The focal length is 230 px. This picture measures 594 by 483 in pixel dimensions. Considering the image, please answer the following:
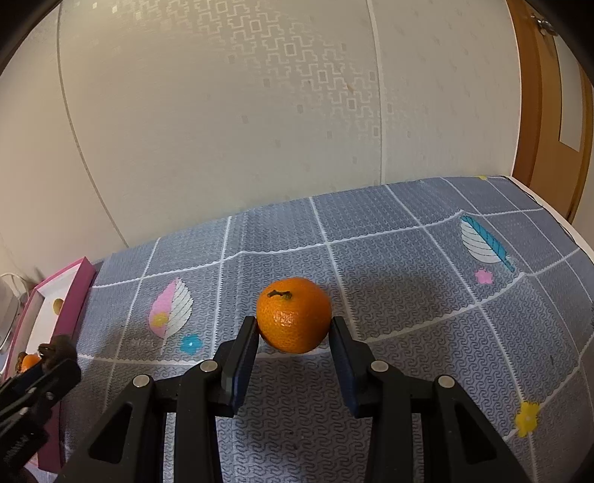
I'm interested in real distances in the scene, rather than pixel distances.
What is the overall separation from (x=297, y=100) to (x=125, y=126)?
204 mm

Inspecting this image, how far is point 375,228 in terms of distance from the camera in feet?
0.736

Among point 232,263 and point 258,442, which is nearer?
point 258,442

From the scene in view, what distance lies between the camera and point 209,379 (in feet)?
0.214

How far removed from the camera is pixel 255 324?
4.27 inches

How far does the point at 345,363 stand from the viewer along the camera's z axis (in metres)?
0.078

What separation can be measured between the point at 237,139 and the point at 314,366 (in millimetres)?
235

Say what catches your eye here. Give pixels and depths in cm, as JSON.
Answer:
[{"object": "grey mat", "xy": [392, 261], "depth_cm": 18.6}, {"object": "mandarin", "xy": [294, 316], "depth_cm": 10.1}]

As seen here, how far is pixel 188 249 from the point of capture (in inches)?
9.56

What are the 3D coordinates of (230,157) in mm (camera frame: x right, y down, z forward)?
(-76, -98, 249)

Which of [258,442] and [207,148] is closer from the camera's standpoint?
[258,442]

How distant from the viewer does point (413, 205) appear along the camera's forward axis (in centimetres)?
24.8

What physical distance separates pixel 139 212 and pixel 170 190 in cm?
5.9

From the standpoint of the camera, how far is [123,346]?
147 millimetres

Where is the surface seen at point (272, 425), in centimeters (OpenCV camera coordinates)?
(-1.3, 10.1, 9.8)

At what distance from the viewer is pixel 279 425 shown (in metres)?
0.098

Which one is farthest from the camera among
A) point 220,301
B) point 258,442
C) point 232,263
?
point 232,263

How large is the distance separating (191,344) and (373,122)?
0.301 meters
